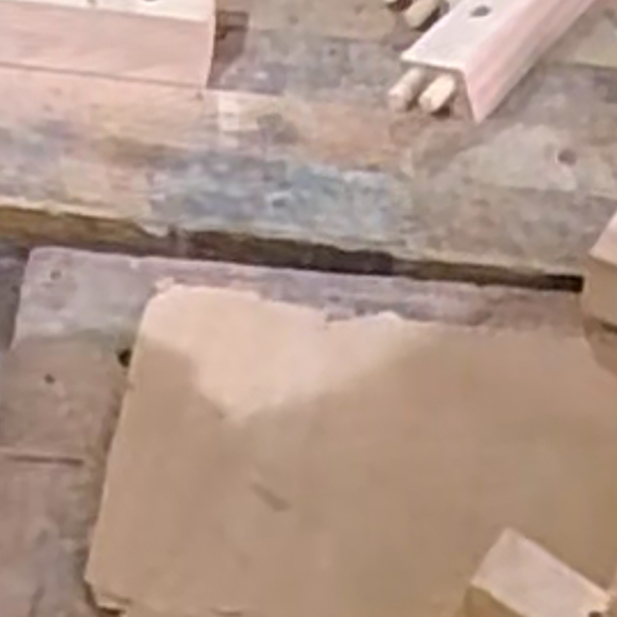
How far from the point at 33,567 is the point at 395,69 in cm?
29.4

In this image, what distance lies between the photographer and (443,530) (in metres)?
0.581

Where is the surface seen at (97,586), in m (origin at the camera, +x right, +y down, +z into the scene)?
(-0.080, 0.104, 0.560)

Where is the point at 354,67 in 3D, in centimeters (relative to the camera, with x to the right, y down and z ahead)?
(2.2, -11.7, 70.8)

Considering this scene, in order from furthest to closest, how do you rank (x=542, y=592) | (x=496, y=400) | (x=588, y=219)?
(x=588, y=219) → (x=496, y=400) → (x=542, y=592)

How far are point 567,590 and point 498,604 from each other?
3.2 centimetres

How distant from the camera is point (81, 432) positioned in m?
0.596

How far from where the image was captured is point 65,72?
0.692 meters

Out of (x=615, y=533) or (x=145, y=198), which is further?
(x=145, y=198)

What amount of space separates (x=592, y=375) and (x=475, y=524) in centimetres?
8.6

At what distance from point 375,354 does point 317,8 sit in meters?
0.204

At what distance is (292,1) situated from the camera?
731mm

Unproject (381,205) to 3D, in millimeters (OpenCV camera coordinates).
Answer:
(34, -48, 675)

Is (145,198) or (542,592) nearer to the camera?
(542,592)

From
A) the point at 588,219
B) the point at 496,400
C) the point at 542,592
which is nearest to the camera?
the point at 542,592

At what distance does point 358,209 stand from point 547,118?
0.106 m

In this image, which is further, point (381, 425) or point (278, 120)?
point (278, 120)

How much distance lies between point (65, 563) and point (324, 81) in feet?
0.877

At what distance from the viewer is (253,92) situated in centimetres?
70.6

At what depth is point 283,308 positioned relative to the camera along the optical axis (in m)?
0.628

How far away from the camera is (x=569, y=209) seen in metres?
0.680

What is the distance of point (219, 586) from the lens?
22.18 inches

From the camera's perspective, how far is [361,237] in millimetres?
668
